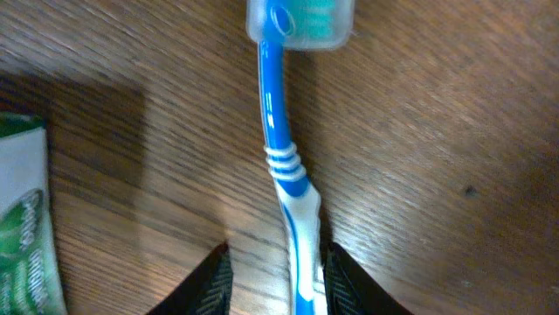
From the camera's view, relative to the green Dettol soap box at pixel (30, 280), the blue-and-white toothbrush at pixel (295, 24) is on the right.
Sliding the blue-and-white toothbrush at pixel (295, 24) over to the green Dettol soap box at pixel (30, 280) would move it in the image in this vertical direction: down.
